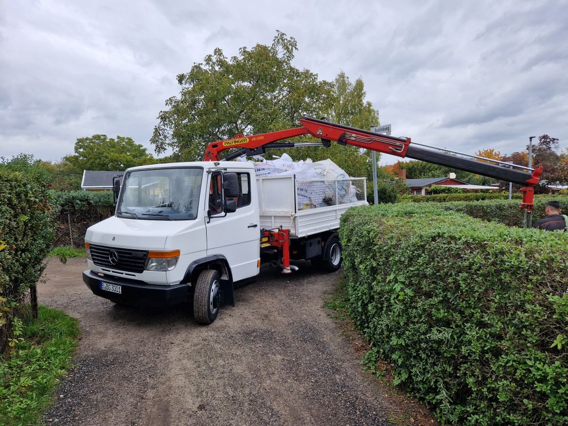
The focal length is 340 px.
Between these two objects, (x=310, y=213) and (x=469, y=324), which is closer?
(x=469, y=324)

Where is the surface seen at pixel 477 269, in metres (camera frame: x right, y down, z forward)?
(1.49, 0.43, 2.58)

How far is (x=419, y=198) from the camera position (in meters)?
29.9

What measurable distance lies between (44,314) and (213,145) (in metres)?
4.51

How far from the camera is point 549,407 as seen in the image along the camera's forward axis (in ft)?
6.94

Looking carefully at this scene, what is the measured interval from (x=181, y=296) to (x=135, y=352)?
0.85 metres

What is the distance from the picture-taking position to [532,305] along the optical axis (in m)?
2.22

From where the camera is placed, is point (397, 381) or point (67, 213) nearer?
point (397, 381)

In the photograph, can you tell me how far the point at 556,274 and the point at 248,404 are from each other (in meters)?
2.76

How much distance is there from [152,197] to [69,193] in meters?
8.22

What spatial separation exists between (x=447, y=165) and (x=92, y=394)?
5.67 m

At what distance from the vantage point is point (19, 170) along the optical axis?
4.84m

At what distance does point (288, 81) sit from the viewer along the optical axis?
41.8 feet

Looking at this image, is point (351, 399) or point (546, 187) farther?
point (546, 187)

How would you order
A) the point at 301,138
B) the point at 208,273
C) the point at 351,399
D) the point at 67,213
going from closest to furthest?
the point at 351,399
the point at 208,273
the point at 67,213
the point at 301,138

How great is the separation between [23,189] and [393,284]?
4.41m

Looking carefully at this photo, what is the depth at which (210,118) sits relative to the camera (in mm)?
11766

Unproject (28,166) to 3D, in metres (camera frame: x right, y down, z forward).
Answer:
(-4.04, -0.73, 5.31)

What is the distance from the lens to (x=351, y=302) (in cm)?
522

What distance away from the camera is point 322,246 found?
7816 millimetres

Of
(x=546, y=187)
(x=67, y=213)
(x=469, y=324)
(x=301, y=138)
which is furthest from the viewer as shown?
(x=546, y=187)

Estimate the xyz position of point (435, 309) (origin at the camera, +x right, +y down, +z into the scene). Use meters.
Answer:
(1.30, 0.83, 2.89)

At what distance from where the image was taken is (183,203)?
4.96m
